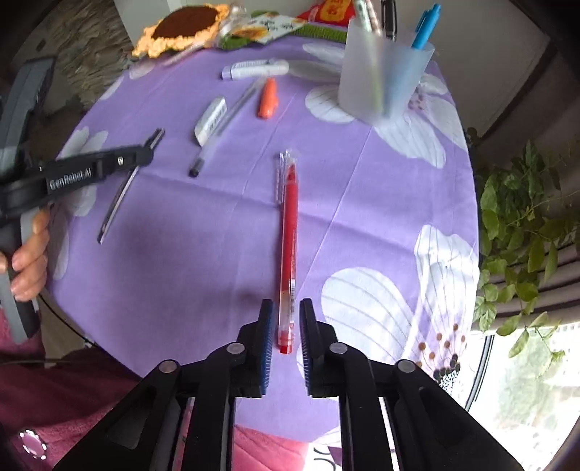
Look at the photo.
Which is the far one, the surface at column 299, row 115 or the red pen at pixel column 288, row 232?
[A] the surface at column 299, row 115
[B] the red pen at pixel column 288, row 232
[A]

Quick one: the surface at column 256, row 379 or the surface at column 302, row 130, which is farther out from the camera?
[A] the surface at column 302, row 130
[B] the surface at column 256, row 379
[A]

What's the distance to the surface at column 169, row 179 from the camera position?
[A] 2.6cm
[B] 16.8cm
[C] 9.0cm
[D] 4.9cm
[B]

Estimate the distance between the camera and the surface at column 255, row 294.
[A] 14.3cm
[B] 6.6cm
[A]

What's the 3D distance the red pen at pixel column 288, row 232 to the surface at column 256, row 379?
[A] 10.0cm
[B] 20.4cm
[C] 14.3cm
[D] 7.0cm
[A]

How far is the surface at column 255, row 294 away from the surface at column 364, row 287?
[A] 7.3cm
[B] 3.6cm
[A]

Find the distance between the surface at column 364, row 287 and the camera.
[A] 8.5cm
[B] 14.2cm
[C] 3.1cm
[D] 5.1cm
[B]

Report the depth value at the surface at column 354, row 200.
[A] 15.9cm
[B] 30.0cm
[A]

